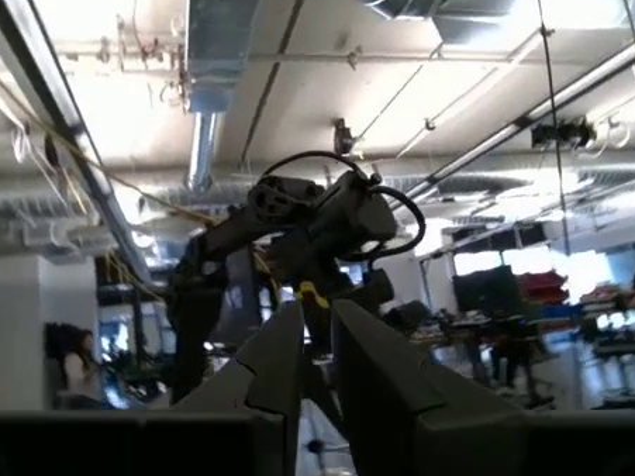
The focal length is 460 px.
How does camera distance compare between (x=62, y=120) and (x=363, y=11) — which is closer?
(x=62, y=120)

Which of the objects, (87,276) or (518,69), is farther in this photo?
(87,276)

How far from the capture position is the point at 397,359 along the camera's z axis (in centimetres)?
7.4

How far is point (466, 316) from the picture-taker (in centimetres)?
453.2

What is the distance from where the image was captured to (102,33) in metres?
2.567

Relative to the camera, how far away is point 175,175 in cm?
432.9

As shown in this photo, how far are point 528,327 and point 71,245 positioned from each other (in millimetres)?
4699

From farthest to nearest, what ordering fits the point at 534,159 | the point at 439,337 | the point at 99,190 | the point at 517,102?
the point at 534,159, the point at 439,337, the point at 517,102, the point at 99,190

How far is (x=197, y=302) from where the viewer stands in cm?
65.8

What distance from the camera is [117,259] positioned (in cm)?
508.3

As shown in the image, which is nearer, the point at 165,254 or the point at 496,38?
the point at 496,38

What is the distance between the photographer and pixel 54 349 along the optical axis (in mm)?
4571

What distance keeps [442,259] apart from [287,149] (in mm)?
2232

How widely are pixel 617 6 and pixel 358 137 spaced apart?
220.3 cm

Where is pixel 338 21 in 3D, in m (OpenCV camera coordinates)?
(0.127, -1.365, 2.891)

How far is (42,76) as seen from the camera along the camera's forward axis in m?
1.929

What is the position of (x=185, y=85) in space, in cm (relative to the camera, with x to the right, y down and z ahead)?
(-88.0, -101.1, 295.0)

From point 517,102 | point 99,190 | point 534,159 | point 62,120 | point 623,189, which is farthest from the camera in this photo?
point 623,189

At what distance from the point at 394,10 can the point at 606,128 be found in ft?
10.661

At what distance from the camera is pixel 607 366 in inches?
166.30

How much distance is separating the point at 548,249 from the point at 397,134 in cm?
246.0

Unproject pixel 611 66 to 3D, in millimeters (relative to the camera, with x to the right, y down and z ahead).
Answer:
(2081, -1217, 3400)

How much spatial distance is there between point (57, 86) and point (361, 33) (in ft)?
6.254
